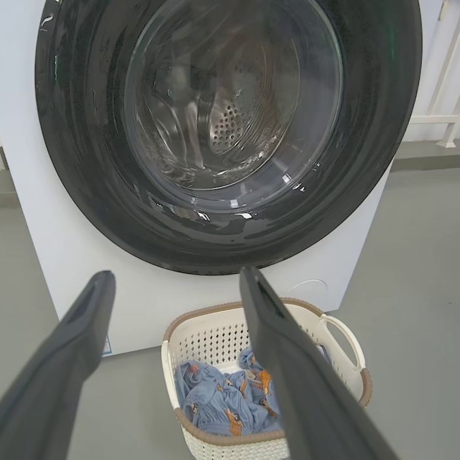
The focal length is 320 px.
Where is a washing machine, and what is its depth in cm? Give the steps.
Location: (202, 115)
Endpoints: (13, 177), (386, 177)
Size in pixels = 386 - 13 = 373 px
Physical size ~ 51.3 cm
Distance = focal length * physical size / size in pixels = 320 * 51.3 / 373 = 44.0 cm
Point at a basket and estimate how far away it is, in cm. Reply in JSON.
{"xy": [205, 336], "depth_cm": 55.4}
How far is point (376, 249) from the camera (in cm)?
91.3
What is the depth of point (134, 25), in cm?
33.2
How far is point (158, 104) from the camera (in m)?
0.413
